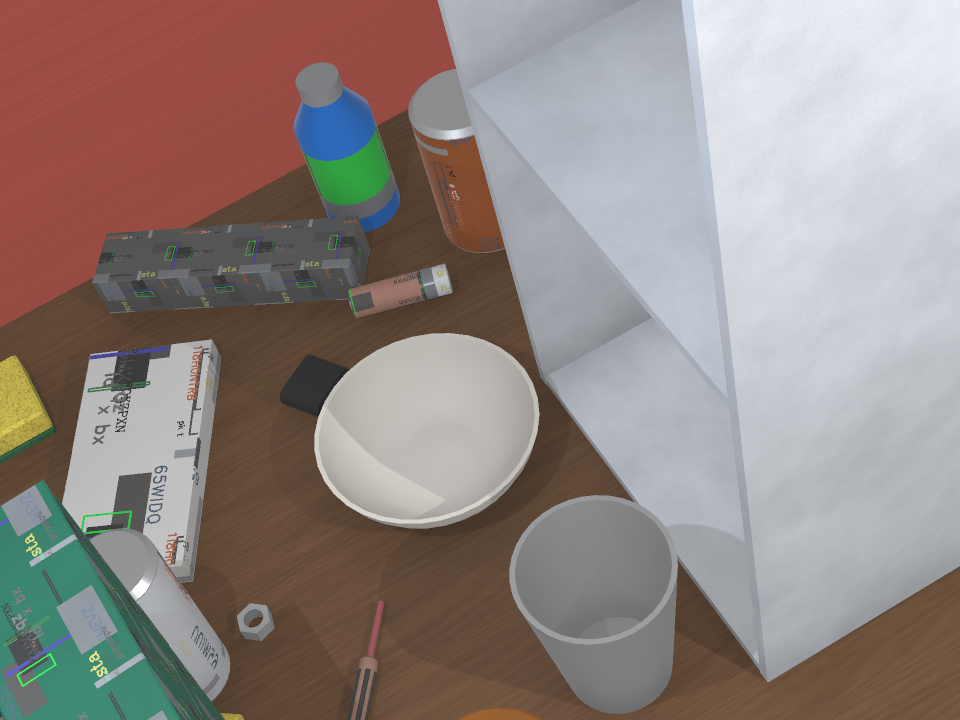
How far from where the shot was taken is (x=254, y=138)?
1.435m

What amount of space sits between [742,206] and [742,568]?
389 mm

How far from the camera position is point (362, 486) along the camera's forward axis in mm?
1002

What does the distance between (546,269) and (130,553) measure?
0.980 ft

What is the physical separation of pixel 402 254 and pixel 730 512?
324 mm

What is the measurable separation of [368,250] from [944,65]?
609 mm

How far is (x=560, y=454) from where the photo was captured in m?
1.007

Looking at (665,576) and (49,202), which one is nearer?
(665,576)

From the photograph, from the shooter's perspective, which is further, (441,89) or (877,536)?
(441,89)

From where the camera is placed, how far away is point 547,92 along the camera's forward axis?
82.2 centimetres

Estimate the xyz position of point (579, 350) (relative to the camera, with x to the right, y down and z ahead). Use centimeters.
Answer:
(6.5, -0.6, 103.5)

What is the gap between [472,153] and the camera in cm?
103.8

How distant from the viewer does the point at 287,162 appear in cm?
147.3

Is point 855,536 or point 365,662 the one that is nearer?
point 855,536

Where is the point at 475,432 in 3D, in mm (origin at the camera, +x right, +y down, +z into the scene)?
(-3, 47, 1024)

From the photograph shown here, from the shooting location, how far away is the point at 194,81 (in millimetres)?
1361

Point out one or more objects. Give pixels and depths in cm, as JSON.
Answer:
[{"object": "box", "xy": [146, 446], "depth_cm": 104.6}, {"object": "nut", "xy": [252, 614], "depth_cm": 97.3}]

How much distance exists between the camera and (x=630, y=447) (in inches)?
39.00
